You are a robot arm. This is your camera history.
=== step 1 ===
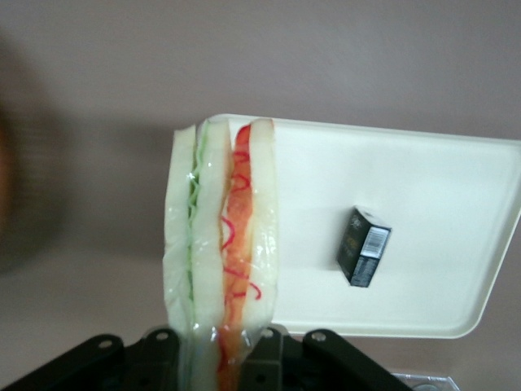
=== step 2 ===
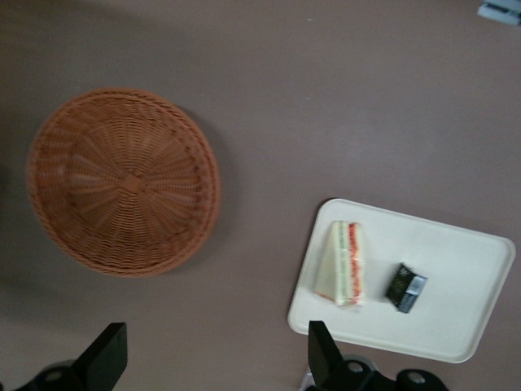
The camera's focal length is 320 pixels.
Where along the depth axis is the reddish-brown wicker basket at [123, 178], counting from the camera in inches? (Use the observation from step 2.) 20.6 inches.
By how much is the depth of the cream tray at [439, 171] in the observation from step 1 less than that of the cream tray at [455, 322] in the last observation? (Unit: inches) 9.9 inches.
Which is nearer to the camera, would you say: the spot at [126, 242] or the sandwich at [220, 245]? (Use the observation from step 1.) The sandwich at [220, 245].
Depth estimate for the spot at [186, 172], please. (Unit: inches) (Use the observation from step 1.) 5.6 inches.
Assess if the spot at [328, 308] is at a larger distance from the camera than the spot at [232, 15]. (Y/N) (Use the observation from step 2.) Y.
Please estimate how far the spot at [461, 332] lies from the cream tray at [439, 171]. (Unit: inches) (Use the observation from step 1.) 9.3 inches.
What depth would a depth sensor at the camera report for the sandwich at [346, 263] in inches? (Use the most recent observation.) 22.4 inches.
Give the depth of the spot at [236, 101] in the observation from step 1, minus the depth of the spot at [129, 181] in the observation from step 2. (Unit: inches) -8.1 inches.
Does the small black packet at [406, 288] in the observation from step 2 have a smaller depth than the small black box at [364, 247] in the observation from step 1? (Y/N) N.
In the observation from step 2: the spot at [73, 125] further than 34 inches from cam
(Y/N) N.
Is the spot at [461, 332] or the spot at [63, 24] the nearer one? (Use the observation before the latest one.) The spot at [63, 24].
